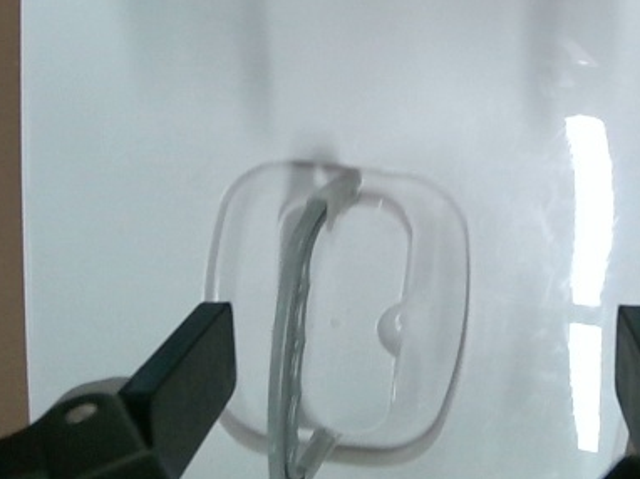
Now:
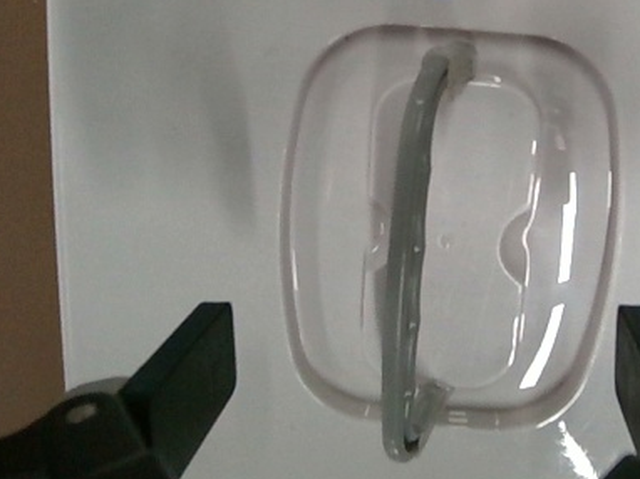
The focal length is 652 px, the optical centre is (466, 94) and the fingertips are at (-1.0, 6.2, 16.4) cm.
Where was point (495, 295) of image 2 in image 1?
[374, 365]
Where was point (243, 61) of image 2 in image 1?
[176, 183]
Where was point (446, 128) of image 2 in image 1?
[335, 238]
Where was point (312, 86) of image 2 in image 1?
[230, 204]
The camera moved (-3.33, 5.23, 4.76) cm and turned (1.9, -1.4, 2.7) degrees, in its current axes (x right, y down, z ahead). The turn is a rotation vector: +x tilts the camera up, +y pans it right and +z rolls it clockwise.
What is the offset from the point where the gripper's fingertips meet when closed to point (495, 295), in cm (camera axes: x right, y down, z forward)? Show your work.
Match in image 1: (374, 365)
Lens distortion: small
With the camera's turn undone = (374, 365) rotated by (-1.9, 1.4, -2.7) degrees = (402, 394)
Shift in y = 394 − 295 = 99 px
Pixels from centre = 394 − 94 = 300 px
Depth = (focal length × move down − pixels from centre × move ahead) / shift = (652 × 5.23 − 300 × 4.76) / 99 = (3409.96 − 1428) / 99 = 1981.96 / 99 = 20.0 cm
Right of the camera = (x − centre x) × depth / focal length = (495 − 466) × 20.0 / 652 = 0.9 cm
Down from the camera = (y − centre y) × depth / focal length = (295 − 94) × 20.0 / 652 = 6.2 cm
From the fingertips = (right, down, depth) − fingertips = (0.9, 6.2, 20.0) − (-1.0, 6.2, 16.4) = (1.9, 0.0, 3.6) cm
Is that point where the fingertips would close? no
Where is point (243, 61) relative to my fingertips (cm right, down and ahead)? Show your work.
Match in image 1: (176, 183)
Lens distortion: small
With the camera's turn undone = (176, 183) rotated by (-1.9, 1.4, -2.7) degrees = (198, 217)
Shift in y = 217 − 61 = 156 px
Pixels from centre = 217 − 94 = 123 px
Depth = (focal length × move down − pixels from centre × move ahead) / shift = (652 × 5.23 − 123 × 4.76) / 156 = (3409.96 − 585.48) / 156 = 2824.48 / 156 = 18.1 cm
Right of the camera = (x − centre x) × depth / focal length = (243 − 466) × 18.1 / 652 = -6.2 cm
Down from the camera = (y − centre y) × depth / focal length = (61 − 94) × 18.1 / 652 = -0.9 cm
From the fingertips = (right, down, depth) − fingertips = (-6.2, -0.9, 18.1) − (-1.0, 6.2, 16.4) = (-5.2, -7.1, 1.7) cm
Is that point where the fingertips would close? no
